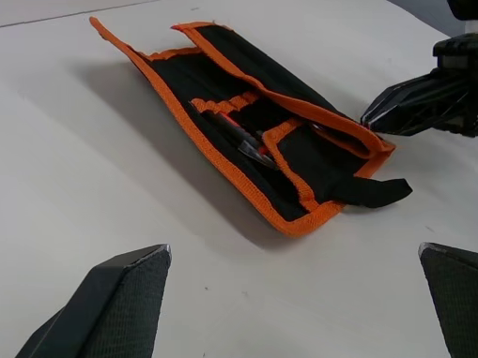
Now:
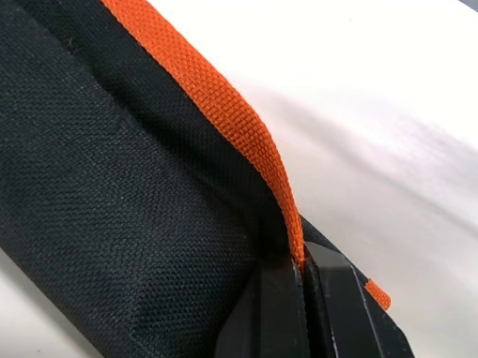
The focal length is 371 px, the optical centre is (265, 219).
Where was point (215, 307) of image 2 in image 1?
[302, 120]
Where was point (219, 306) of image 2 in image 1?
[303, 120]
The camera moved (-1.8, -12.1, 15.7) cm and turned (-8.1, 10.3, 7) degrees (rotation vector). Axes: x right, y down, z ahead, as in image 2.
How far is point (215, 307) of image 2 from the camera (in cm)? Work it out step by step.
Same point in image 1: (302, 120)
Lens distortion: small
Corrected for the turn = (302, 120) rotated by (8.1, -10.3, -7) degrees = (219, 61)
Shift in y = 61 - 307 = -246 px
Pixels from centre = 61 - 219 = -158 px
Depth = (focal length · move down - pixels from centre · move ahead) / shift = (371 · (-12.1) - (-158) · 15.7) / (-246) = (-4489.1 - (-2480.6)) / (-246) = -2008.5 / (-246) = 8.2 cm
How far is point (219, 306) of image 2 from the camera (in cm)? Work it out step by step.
Same point in image 1: (303, 120)
Lens distortion: small
Corrected for the turn = (303, 120) rotated by (8.1, -10.3, -7) degrees = (220, 61)
Shift in y = 61 - 306 = -245 px
Pixels from centre = 61 - 219 = -158 px
Depth = (focal length · move down - pixels from centre · move ahead) / shift = (371 · (-12.1) - (-158) · 15.7) / (-245) = (-4489.1 - (-2480.6)) / (-245) = -2008.5 / (-245) = 8.2 cm
